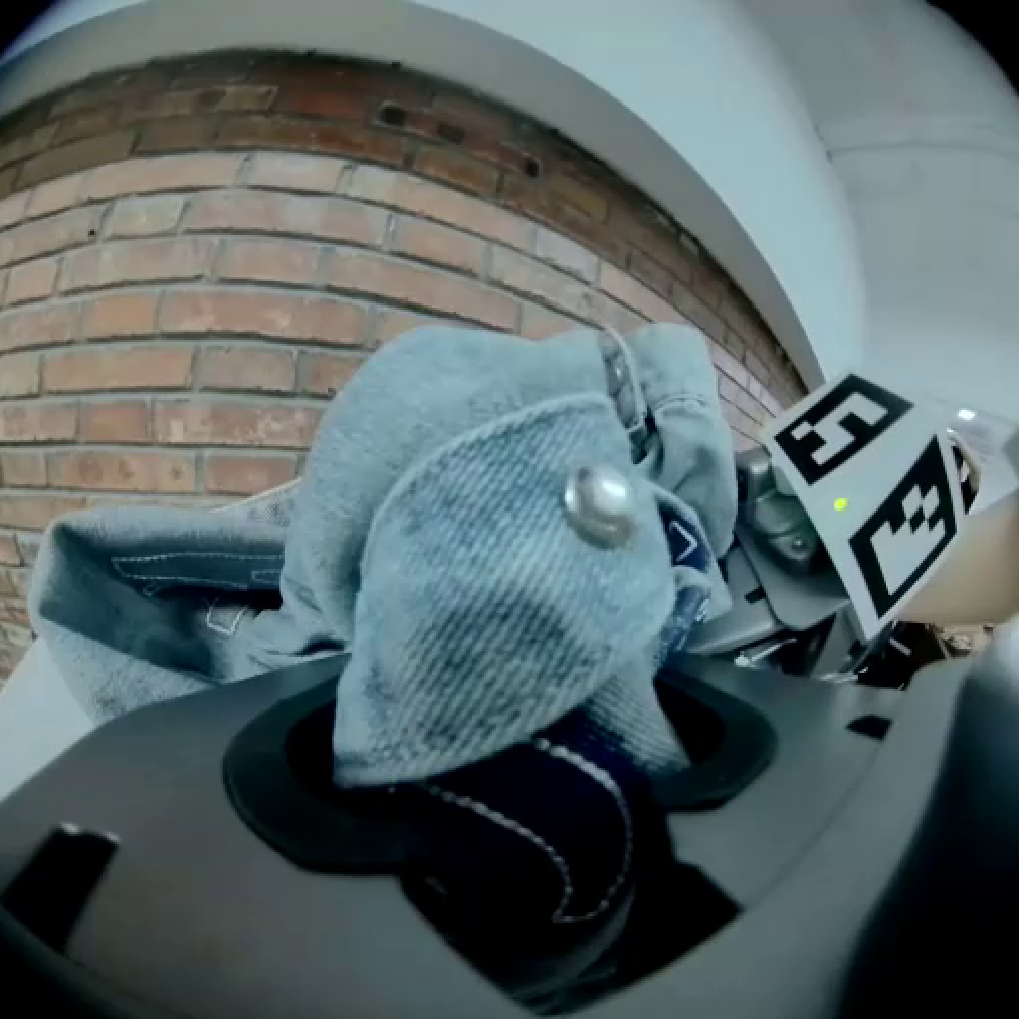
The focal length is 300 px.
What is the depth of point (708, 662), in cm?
8.6
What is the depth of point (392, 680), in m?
0.068
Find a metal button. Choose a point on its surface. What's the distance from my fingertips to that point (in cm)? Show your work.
Where the fingertips would meet: pixel (531, 647), depth ~ 11.0 cm
Metal button: pixel (597, 505), depth ~ 7.5 cm
Forward = object depth - fingertip depth = 7.5 - 11.0 = -3.5 cm
Right of the fingertips ~ 1.4 cm
Down from the fingertips ~ -5.4 cm
Total distance = sqrt(forward**2 + right**2 + down**2) = sqrt((-3.5)**2 + 1.4**2 + (-5.4)**2) = 6.6 cm
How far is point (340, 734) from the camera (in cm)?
6.6
